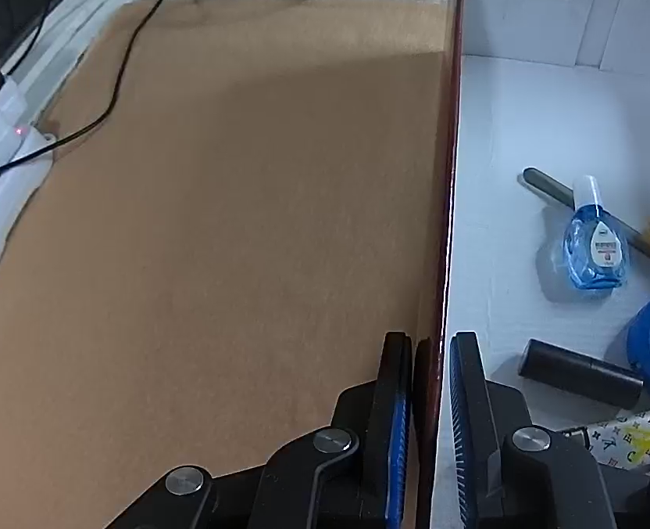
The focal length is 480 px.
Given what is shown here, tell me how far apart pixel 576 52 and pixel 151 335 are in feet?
0.98

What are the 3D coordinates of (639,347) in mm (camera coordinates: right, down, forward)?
(129, 38, 168)

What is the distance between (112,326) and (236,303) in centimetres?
7.0

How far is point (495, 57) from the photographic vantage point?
0.27 m

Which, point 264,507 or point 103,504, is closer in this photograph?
point 264,507

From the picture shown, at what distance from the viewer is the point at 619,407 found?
0.16 metres

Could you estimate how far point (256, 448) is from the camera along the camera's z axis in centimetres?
19.3

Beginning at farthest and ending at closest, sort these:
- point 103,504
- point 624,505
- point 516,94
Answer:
point 516,94 → point 103,504 → point 624,505

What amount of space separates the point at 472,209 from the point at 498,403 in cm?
15.2

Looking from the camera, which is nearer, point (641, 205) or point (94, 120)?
point (641, 205)

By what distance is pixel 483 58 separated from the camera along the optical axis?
0.902 feet

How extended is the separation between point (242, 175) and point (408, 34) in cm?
15.1

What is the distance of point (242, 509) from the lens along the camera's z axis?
0.08m

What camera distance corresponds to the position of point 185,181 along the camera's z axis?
0.870ft

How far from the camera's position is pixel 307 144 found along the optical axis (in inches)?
10.32

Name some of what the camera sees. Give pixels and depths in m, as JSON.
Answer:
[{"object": "white cap", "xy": [587, 192], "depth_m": 0.201}, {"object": "grey metal spoon handle", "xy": [545, 185], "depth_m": 0.221}, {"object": "black cylinder", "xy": [576, 373], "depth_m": 0.169}]

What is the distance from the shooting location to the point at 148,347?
0.22 metres

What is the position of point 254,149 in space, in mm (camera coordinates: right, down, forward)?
(-42, -64, 268)
